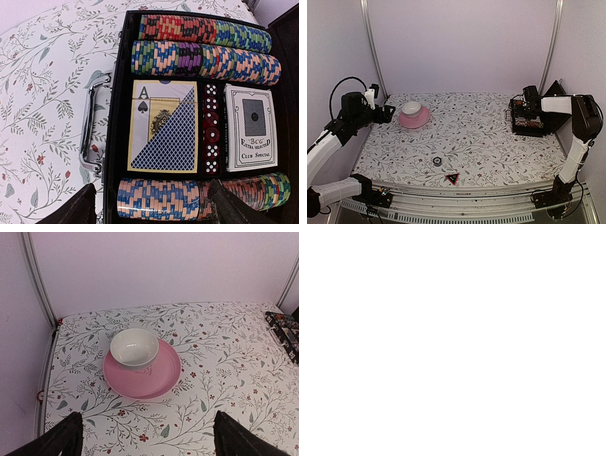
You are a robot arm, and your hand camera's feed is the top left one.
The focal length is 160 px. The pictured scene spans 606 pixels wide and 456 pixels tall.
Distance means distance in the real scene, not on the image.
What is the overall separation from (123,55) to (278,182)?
21.2cm

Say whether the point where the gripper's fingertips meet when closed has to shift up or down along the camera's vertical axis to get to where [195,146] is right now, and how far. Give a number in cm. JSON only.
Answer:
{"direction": "up", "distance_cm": 2.0}

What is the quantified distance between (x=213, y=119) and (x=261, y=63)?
3.37 inches

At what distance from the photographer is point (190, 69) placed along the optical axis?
0.153 metres

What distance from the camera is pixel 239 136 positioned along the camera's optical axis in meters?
0.141

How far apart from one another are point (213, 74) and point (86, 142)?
0.518 ft

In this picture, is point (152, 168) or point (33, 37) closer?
point (152, 168)

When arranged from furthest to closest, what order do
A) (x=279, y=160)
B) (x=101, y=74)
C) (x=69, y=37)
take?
1. (x=69, y=37)
2. (x=101, y=74)
3. (x=279, y=160)

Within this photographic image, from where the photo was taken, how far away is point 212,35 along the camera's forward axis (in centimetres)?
15.9

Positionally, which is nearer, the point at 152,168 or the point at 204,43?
the point at 152,168

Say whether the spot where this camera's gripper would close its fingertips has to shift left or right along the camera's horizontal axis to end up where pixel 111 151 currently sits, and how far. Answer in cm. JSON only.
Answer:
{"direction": "left", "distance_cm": 3.7}

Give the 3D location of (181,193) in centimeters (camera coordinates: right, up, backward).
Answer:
(2.6, -6.8, -11.8)

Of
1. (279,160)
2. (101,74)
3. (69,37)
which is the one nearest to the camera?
(279,160)

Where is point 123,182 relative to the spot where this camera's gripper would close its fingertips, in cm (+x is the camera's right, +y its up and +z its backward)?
(-2.4, -1.0, -3.4)

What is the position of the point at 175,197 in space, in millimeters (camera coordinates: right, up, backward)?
(21, -70, -116)

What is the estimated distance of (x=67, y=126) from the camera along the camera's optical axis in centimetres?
18.0

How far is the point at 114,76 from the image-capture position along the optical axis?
0.513 ft

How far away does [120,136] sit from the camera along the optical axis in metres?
0.141

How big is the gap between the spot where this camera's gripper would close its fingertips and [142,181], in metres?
0.037

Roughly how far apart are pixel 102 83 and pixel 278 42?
0.235 m

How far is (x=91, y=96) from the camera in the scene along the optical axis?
0.589 feet

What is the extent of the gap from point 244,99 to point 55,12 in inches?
14.01

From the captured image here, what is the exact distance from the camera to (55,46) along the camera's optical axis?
0.214m

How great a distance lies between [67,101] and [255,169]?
0.235 meters

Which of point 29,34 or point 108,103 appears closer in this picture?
point 108,103

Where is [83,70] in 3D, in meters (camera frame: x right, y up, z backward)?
(-0.090, 0.055, -0.198)

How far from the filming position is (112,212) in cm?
12.1
